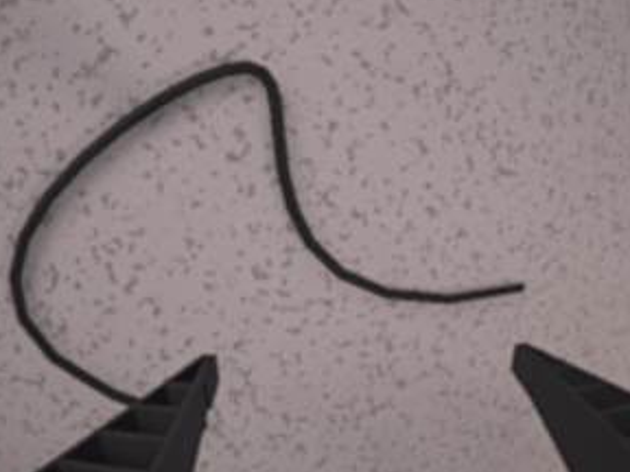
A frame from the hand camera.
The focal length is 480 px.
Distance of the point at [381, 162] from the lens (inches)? About 10 in
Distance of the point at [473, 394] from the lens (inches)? About 12 in
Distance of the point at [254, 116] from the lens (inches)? About 8 in
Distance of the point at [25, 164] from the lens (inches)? About 7 in
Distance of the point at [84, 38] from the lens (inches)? About 7 in
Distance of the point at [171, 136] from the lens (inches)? About 8 in
